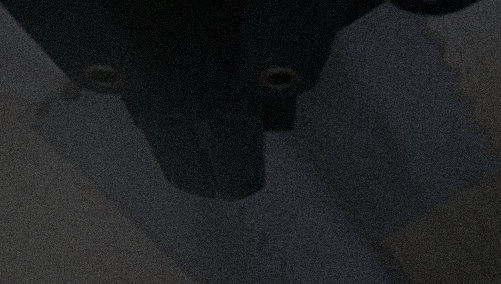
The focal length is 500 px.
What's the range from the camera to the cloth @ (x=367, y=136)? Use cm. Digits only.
18.8
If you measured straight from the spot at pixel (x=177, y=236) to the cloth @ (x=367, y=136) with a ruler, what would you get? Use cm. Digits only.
8.4
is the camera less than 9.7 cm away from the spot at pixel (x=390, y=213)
no
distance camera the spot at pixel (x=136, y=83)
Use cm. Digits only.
7.1
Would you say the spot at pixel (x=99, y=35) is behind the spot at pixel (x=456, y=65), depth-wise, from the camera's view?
no
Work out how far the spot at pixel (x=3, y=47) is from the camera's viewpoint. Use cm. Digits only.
16.4
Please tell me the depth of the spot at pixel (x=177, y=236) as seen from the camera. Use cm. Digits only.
19.6
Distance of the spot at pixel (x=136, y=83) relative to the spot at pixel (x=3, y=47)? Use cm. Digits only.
11.5
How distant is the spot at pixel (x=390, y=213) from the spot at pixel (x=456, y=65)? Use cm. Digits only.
6.7
